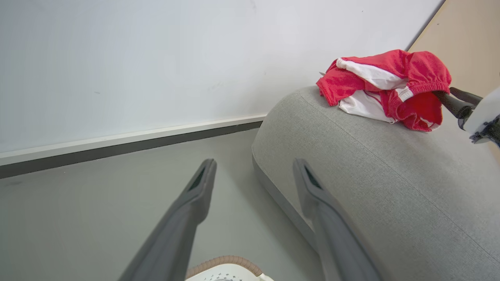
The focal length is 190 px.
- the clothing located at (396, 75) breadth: 21 centimetres
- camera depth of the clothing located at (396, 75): 37 centimetres
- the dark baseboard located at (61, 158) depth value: 45 centimetres
